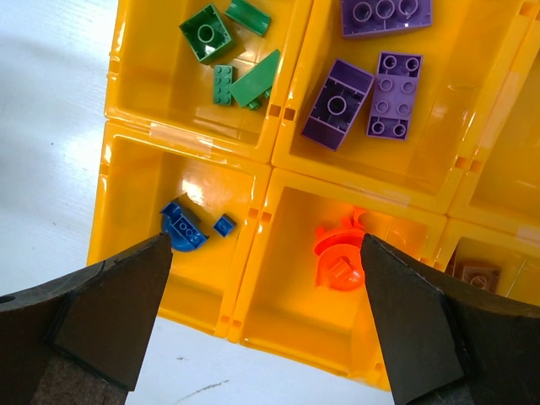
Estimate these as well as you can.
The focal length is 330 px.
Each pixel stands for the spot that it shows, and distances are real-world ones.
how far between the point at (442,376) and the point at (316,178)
Around 153 mm
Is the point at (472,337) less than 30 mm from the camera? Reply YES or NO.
NO
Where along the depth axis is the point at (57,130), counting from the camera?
Around 314 mm
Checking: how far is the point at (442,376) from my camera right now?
Around 76 mm
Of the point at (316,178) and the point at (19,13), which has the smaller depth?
The point at (316,178)
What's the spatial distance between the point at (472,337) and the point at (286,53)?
Around 183 mm
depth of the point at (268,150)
Around 217 mm
